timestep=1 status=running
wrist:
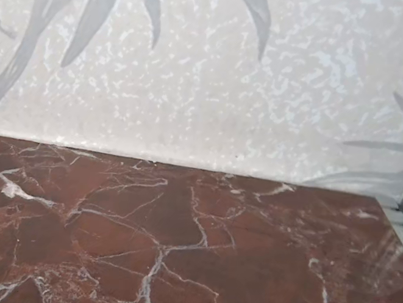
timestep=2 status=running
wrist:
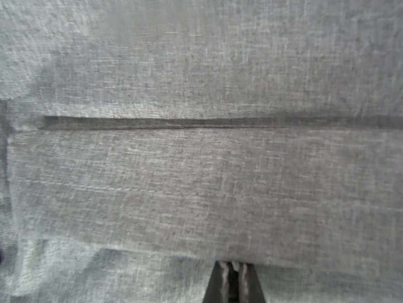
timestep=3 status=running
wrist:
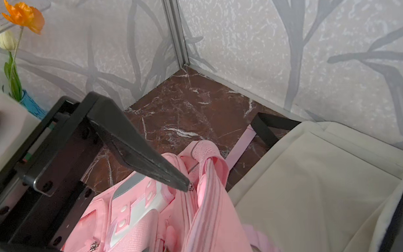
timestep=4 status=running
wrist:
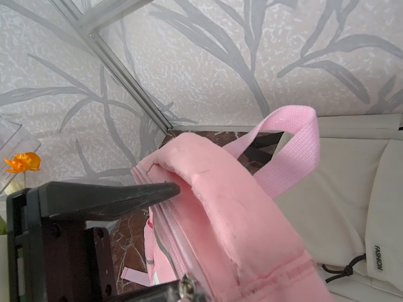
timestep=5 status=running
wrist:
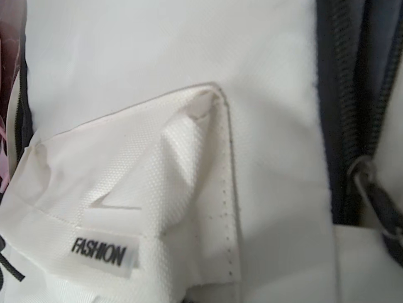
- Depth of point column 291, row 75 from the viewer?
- 4.2 inches
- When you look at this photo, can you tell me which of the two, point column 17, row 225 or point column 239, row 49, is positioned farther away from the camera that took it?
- point column 17, row 225
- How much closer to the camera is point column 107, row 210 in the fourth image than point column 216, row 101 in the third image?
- 19.0 inches
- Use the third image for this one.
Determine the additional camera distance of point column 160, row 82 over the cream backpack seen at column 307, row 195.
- 16.2 inches
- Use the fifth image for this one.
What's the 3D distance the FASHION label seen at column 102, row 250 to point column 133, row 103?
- 2.8 inches
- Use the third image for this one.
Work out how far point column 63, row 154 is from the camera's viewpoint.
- 5.0 inches
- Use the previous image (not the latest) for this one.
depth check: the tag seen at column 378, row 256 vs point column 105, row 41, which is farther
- point column 105, row 41
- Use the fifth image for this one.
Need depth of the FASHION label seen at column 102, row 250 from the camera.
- 4.7 inches
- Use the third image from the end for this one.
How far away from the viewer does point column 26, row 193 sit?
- 4.9 inches
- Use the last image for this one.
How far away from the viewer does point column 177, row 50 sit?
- 5.2 inches
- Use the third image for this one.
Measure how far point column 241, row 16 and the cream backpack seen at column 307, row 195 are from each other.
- 15.2 inches
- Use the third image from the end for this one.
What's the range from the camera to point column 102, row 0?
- 22.7 inches
